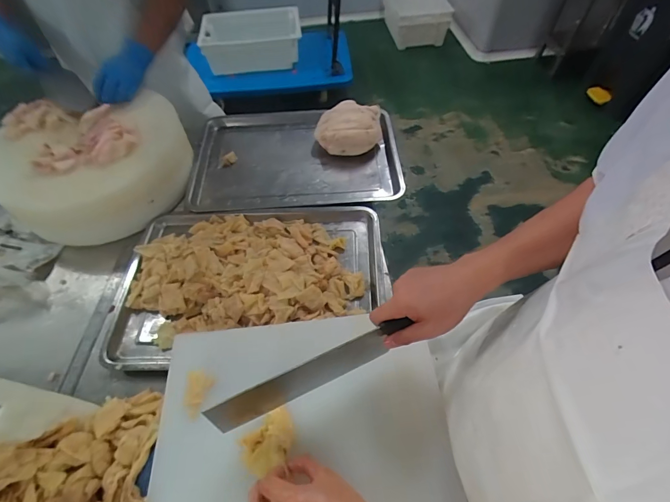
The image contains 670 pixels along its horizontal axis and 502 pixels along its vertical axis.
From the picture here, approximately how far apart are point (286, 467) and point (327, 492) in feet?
0.23

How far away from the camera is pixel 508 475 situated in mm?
283

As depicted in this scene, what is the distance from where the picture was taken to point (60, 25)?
33.27 inches

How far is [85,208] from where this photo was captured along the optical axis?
27.69 inches

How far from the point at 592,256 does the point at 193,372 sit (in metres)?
0.47

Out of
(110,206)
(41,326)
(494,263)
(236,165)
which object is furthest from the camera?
(236,165)

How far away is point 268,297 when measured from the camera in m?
0.60

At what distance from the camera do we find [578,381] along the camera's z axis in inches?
8.04

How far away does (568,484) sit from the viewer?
21.0 centimetres

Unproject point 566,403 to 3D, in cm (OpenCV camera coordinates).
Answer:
(13.9, 9.2, 21.3)

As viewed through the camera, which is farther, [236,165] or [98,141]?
[236,165]

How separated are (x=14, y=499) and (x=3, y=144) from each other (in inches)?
26.04

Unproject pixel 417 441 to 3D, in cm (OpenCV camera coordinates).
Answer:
(10.5, 24.4, 45.3)

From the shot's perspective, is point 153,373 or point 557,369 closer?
point 557,369

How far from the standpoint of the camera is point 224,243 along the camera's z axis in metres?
0.68

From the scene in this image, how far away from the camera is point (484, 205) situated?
1.82m

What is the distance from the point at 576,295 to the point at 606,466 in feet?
0.32

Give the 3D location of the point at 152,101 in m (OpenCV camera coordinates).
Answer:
(-0.402, -0.329, 0.780)

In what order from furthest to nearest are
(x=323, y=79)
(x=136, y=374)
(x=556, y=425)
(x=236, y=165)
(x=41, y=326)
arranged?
1. (x=323, y=79)
2. (x=236, y=165)
3. (x=41, y=326)
4. (x=136, y=374)
5. (x=556, y=425)

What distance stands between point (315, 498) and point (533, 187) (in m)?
1.94

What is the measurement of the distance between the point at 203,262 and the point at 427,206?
1.41 metres

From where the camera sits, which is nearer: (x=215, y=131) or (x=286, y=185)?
(x=286, y=185)

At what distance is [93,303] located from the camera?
0.67 metres
